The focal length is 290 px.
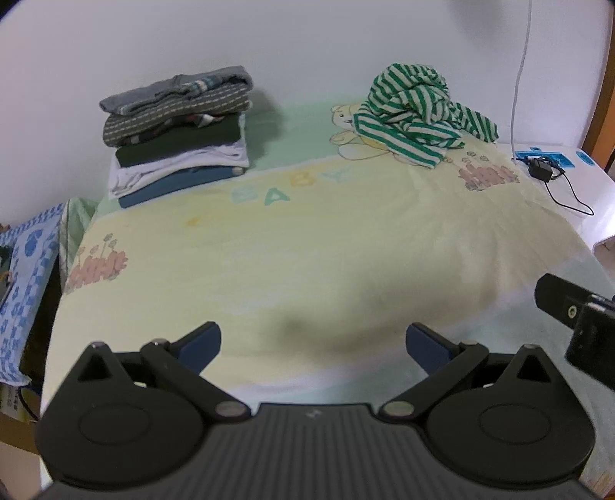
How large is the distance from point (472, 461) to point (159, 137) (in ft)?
1.468

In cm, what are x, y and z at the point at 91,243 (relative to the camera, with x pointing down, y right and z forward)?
(-2.5, -35.9, 34.8)

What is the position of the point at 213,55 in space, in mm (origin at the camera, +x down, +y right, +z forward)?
(-392, -203, 422)

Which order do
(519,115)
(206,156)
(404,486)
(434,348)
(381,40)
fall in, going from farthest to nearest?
(519,115) → (381,40) → (206,156) → (434,348) → (404,486)

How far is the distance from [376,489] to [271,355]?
210 mm

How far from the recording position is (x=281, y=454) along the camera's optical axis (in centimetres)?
4.6

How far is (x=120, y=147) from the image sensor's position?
1.091 ft

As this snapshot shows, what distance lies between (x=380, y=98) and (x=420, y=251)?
0.311m

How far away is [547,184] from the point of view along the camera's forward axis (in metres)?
0.570

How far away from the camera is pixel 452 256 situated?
0.948ft

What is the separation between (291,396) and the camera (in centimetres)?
21.2

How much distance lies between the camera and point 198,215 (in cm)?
36.1

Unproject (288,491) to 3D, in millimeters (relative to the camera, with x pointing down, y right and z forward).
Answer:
(39, -5, 37)

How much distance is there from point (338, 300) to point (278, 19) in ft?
1.691

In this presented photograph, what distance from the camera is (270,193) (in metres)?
0.379

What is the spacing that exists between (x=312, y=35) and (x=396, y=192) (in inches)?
14.83

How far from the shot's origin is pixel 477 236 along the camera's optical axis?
0.997 feet

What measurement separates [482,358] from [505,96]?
86.1cm

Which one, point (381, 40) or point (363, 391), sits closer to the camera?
point (363, 391)

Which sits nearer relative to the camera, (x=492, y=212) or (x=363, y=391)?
(x=363, y=391)

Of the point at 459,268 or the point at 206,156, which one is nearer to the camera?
the point at 459,268

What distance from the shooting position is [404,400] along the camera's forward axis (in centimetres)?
6.4

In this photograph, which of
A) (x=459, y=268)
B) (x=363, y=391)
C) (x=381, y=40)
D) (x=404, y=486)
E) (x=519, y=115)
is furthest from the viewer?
(x=519, y=115)
